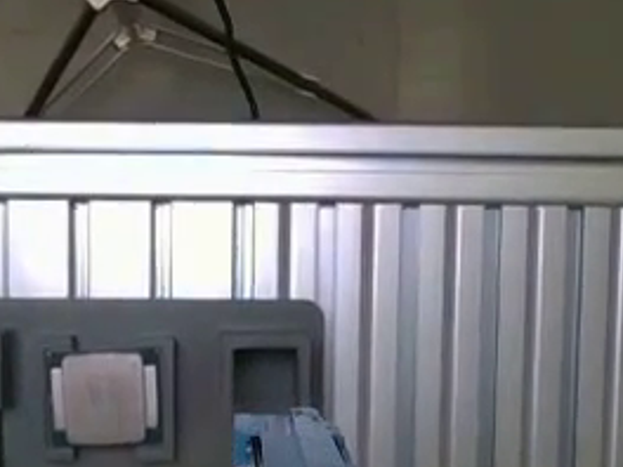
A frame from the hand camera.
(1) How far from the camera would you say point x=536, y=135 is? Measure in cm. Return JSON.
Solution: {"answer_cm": 46.2}
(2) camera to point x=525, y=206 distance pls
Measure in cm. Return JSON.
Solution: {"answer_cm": 46.5}
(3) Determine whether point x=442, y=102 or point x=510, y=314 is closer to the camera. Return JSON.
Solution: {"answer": "point x=510, y=314"}
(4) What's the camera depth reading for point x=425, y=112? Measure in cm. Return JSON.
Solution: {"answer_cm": 126.0}
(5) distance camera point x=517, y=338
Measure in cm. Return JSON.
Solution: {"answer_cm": 46.0}
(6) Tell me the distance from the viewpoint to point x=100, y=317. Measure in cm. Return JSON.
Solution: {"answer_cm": 43.2}
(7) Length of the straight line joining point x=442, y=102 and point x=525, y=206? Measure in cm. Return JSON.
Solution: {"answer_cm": 81.6}
